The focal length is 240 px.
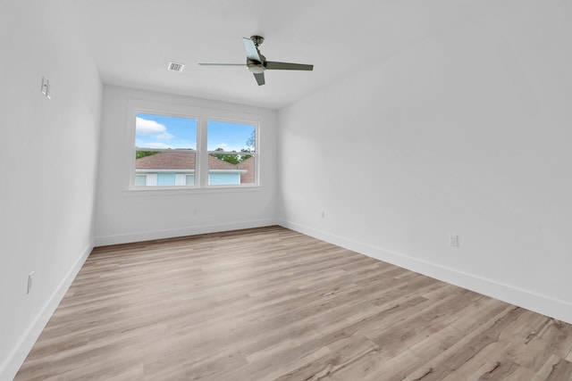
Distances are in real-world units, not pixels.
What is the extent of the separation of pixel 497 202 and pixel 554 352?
1.16 metres

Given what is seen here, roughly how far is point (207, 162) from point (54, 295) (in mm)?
3187

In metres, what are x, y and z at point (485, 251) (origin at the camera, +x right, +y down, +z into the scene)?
(1.87, 0.57, 2.29)

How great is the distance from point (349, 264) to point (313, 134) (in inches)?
95.9

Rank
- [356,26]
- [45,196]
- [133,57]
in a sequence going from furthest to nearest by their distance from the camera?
[133,57]
[356,26]
[45,196]

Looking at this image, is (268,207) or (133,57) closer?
(133,57)

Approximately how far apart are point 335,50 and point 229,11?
132cm

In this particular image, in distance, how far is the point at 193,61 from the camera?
324 cm

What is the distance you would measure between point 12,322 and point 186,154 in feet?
12.1

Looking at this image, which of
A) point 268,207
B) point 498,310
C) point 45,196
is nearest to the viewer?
point 45,196

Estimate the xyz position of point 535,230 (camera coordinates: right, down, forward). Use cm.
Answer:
(205, 33, 200)

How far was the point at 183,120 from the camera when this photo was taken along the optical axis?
4.66m

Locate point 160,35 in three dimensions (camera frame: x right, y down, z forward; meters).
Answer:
(-1.36, -1.68, 2.65)

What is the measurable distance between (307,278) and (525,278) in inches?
74.1

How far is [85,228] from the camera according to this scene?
3.15 meters

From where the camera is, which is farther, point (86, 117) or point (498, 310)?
point (86, 117)

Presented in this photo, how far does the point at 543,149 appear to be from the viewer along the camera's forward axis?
77.0 inches

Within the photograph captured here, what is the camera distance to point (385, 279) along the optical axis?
2.63 meters

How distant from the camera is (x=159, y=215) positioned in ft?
14.3

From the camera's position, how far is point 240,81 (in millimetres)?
3871

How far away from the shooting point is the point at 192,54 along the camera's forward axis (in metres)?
3.07

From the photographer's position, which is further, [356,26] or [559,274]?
[356,26]

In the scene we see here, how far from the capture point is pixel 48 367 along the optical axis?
1.37 m
